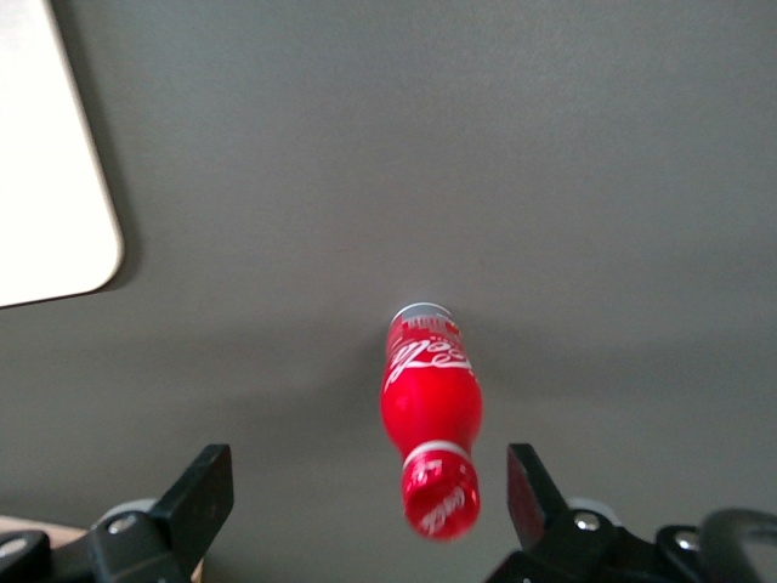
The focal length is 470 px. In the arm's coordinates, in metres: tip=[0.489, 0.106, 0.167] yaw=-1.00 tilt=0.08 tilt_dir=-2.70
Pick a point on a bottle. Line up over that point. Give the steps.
Bottle: at (430, 407)
Where the gripper would land: (383, 315)
Error right in the image ≈ 0.025 m
Error up in the image ≈ 0.000 m
Image right, in the arm's axes = (cos(yaw), sin(yaw)) = (cos(-1.00), sin(-1.00)) = (0.540, -0.841)
Image up, in the arm's axes = (-sin(yaw), cos(yaw)) = (0.841, 0.540)
Move = error right · image right + error up · image up = 0.025 · (0.540, -0.841) + 0.000 · (0.841, 0.540) = (0.014, -0.021) m
New position = tip + move = (0.489, 0.106) + (0.014, -0.021) = (0.503, 0.085) m
Distance to move = √(0.014² + (-0.021)²) = 0.025 m
Lined up already (within 0.02 m)? 0.025 ≥ 0.02, so no
